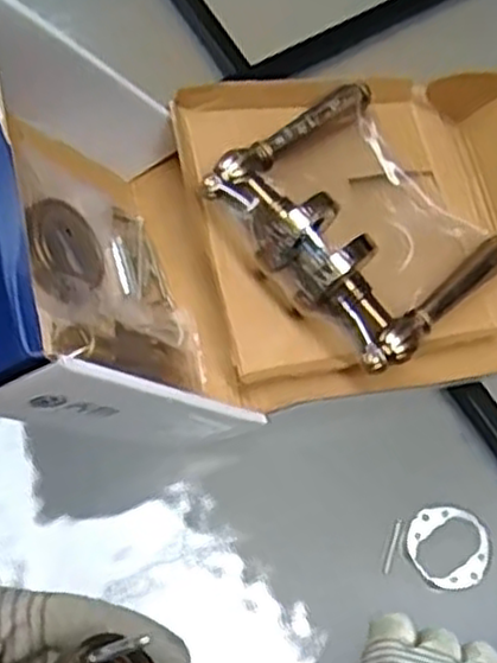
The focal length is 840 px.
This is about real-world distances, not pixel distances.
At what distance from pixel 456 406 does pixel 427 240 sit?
0.099 meters

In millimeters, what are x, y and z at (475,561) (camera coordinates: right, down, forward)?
(121, 124, 455)

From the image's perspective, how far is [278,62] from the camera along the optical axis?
1.882 ft

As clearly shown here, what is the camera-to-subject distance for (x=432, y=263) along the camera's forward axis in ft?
1.643

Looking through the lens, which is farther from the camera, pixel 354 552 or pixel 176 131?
pixel 354 552

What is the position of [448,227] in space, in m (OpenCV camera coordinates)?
(0.117, -0.060, 0.515)

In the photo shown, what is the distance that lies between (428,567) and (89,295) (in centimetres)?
23.1

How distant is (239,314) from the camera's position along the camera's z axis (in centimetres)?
47.7

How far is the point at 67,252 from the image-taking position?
423 mm

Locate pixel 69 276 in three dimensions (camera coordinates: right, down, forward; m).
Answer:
(-0.088, -0.026, 0.409)

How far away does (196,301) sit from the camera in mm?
489

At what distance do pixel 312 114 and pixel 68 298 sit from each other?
0.624ft

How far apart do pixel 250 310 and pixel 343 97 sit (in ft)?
0.469

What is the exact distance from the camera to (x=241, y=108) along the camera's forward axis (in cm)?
51.5

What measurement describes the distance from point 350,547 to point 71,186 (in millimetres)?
288

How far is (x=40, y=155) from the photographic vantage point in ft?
1.458

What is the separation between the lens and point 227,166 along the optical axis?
1.524ft

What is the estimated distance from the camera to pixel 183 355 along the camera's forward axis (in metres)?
0.479

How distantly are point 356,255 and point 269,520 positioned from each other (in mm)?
205
